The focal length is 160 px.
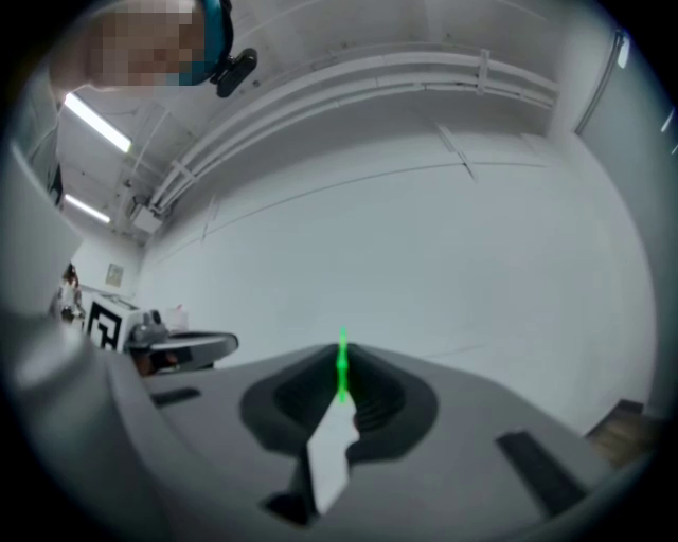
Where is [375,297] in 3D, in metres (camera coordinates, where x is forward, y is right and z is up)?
(0.757, 0.158, -0.144)

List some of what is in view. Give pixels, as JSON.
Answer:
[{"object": "stick", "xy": [341, 372]}]

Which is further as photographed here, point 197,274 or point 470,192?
point 197,274

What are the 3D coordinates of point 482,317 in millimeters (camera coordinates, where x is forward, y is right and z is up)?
(587, 649, -228)

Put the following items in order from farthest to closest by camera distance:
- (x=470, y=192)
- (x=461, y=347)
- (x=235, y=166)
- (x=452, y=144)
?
(x=235, y=166) > (x=452, y=144) > (x=470, y=192) > (x=461, y=347)

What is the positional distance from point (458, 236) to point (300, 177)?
1176 mm

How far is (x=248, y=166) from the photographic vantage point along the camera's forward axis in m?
1.492

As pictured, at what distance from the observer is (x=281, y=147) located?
1.400 meters

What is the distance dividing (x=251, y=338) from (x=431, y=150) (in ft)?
5.822

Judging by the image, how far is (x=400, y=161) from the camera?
92.6cm

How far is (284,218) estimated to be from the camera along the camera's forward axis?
3.486 ft

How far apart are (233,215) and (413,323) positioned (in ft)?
5.402

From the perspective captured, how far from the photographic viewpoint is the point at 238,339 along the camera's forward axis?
91.5 cm

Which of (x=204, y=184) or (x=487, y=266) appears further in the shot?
(x=204, y=184)

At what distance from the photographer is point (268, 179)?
1.276 meters

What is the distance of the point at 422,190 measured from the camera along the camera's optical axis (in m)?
0.835

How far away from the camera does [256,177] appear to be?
4.441ft

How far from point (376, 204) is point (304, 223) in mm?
464
